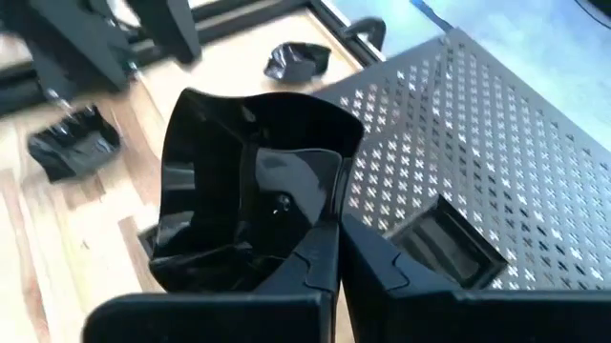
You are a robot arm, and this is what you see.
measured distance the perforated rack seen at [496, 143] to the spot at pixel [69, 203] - 461 millimetres
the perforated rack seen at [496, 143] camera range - 255 millimetres
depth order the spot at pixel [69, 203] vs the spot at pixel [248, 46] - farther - the spot at pixel [248, 46]
